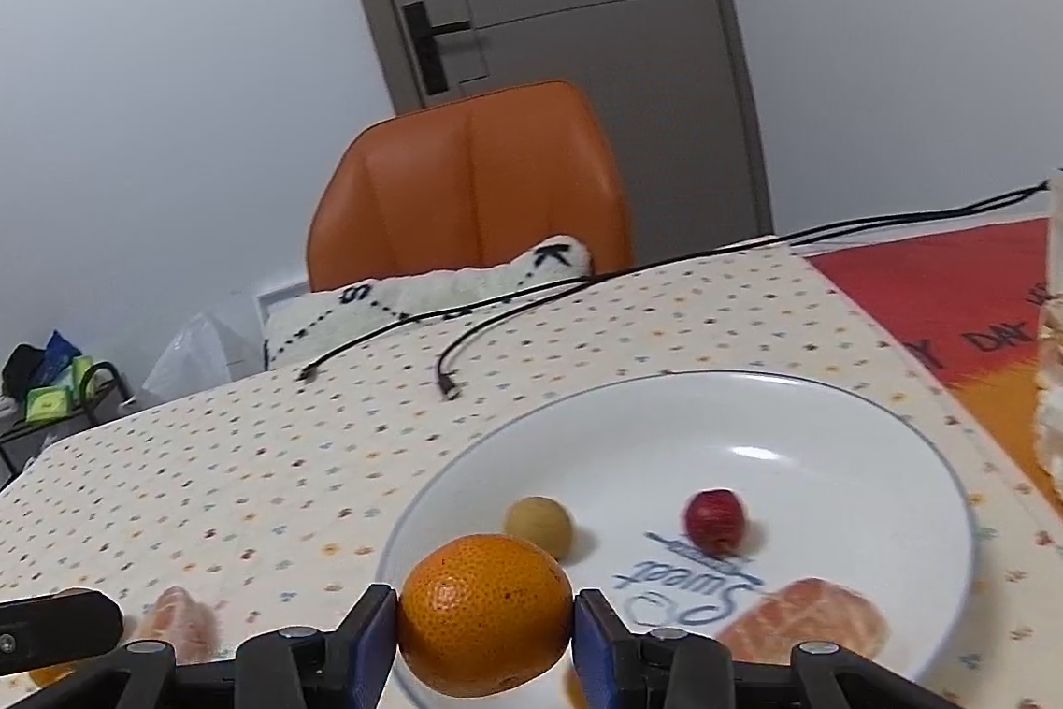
the plate at pixel (843, 416) range from camera ... 255 mm
the small red fruit at pixel (714, 519) grasp width ... 24 mm
